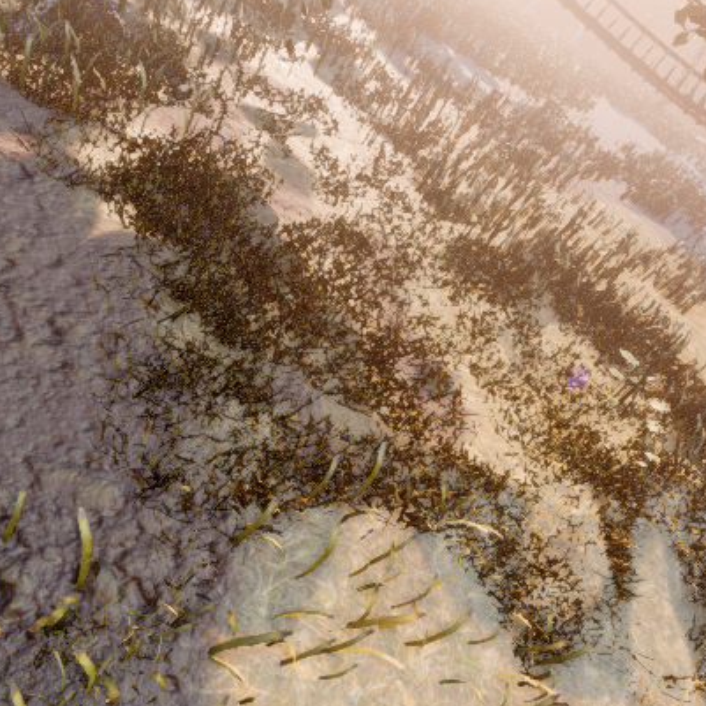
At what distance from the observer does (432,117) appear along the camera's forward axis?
21.4 m

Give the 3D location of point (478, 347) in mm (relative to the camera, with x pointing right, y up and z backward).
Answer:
(2841, 121, -12515)

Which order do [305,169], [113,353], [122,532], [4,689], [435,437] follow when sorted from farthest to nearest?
1. [305,169]
2. [435,437]
3. [113,353]
4. [122,532]
5. [4,689]

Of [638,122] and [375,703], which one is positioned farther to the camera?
[638,122]

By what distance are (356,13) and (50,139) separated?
52.3ft

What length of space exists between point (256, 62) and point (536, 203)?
11.0 metres

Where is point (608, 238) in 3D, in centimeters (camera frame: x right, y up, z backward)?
(1048, 468, -2242)

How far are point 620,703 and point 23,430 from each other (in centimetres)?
940

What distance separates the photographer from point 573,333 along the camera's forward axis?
52.2 ft

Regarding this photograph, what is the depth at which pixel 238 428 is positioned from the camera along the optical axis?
7.95 metres

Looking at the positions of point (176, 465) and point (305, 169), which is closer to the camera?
point (176, 465)

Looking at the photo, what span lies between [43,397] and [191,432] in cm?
175

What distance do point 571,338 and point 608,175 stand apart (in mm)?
15178

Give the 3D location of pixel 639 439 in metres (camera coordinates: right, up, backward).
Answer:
(6.85, -2.05, -13.01)

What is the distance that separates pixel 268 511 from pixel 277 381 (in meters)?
2.86

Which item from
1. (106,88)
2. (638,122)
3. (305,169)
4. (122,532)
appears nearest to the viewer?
(122,532)

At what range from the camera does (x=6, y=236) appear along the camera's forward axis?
329 inches

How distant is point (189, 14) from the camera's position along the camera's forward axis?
14848mm

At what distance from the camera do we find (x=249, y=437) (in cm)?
793

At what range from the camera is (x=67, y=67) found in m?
11.5

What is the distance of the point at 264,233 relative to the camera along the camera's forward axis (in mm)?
11514

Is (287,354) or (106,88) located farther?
(106,88)

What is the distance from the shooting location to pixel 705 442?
14552 millimetres
